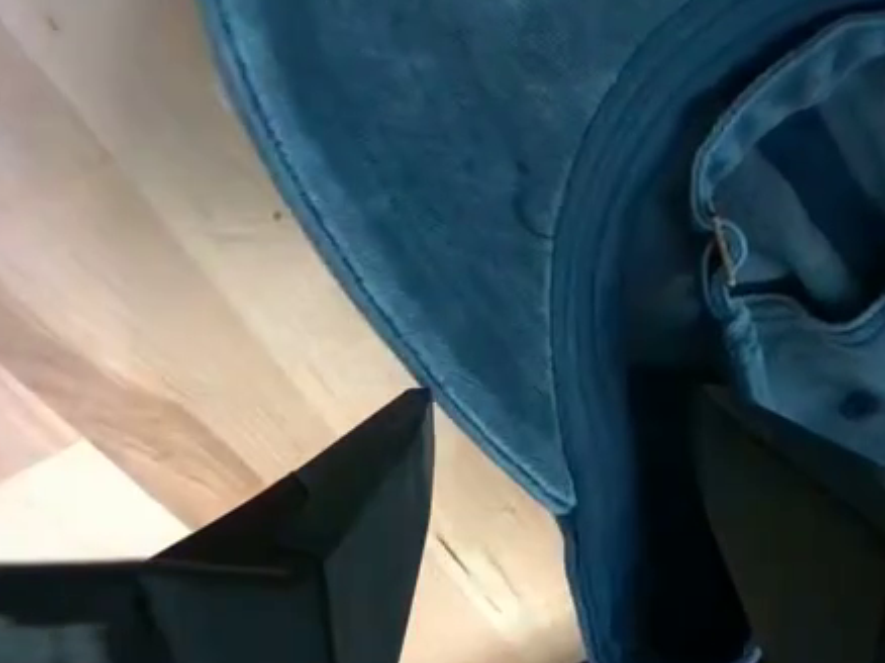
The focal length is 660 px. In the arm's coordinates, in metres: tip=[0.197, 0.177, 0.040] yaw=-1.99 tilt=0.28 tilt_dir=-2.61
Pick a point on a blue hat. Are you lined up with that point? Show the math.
Blue hat: pixel (679, 253)
Going straight down, the gripper lands at: (533, 329)
Error right in the picture ≈ 0.037 m
Error up in the picture ≈ 0.007 m
Picture right, in the arm's axes = (cos(yaw), sin(yaw)) = (cos(-1.99), sin(-1.99)) = (-0.407, -0.913)
Picture up, in the arm's axes = (-sin(yaw), cos(yaw)) = (0.913, -0.407)
Move = error right × picture right + error up × picture up = 0.037 × (-0.407, -0.913) + 0.007 × (0.913, -0.407) = (-0.009, -0.037) m
Goal = tip + move = (0.197, 0.177) + (-0.009, -0.037) = (0.188, 0.140) m
Distance to move = √((-0.009)² + (-0.037)²) = 0.038 m
Lined up (within 0.02 m)? 0.038 ≥ 0.02, so no
